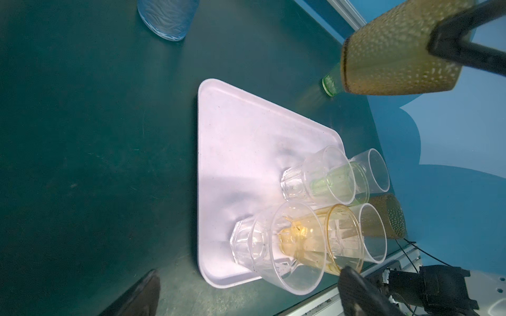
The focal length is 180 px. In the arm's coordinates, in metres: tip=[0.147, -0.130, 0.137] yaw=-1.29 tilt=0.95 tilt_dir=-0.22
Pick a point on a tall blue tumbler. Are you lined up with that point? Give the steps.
Tall blue tumbler: pixel (167, 15)
Going straight down, the gripper lands at: (182, 256)
Error right in the picture ≈ -0.058 m
Error up in the picture ≈ 0.261 m
Picture right, in the arm's axes = (cos(yaw), sin(yaw)) = (cos(-1.29), sin(-1.29)) = (0.277, -0.961)
Picture up, in the arm's axes = (-sin(yaw), cos(yaw)) = (0.961, 0.277)
Move = error right × picture right + error up × picture up = -0.058 × (0.277, -0.961) + 0.261 × (0.961, 0.277) = (0.235, 0.128) m
Target = tip + move = (0.147, -0.130) + (0.235, 0.128) = (0.382, -0.002) m
Length of the move = √(0.235² + 0.128²) = 0.268 m
Lined up (within 0.02 m)? 0.268 ≥ 0.02, so no
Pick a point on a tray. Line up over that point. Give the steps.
Tray: pixel (255, 138)
Going straight down, the gripper lands at: (182, 256)
Error right in the picture ≈ 0.097 m
Error up in the picture ≈ 0.160 m
Picture right, in the arm's axes = (cos(yaw), sin(yaw)) = (cos(-1.29), sin(-1.29)) = (0.277, -0.961)
Picture up, in the arm's axes = (-sin(yaw), cos(yaw)) = (0.961, 0.277)
Move = error right × picture right + error up × picture up = 0.097 × (0.277, -0.961) + 0.160 × (0.961, 0.277) = (0.181, -0.049) m
Target = tip + move = (0.147, -0.130) + (0.181, -0.049) = (0.328, -0.179) m
Length of the move = √(0.181² + (-0.049)²) = 0.188 m
Lined up before moving (within 0.02 m)? 0.188 ≥ 0.02, so no
